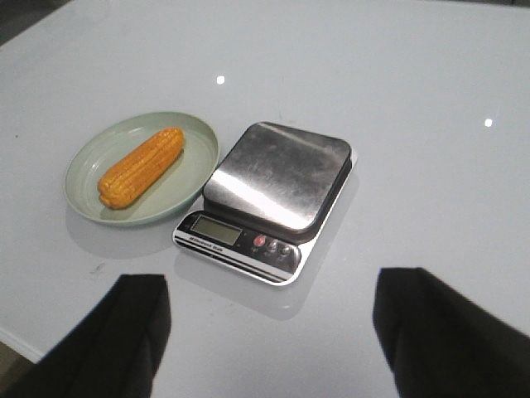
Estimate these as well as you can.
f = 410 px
If air were blown at the corn from the photo's middle outward, which way would the corn be pushed, left or right?
Answer:
left
Hit the corn from its left side, as seen in the image: would it move toward the picture's middle?
Answer:
yes
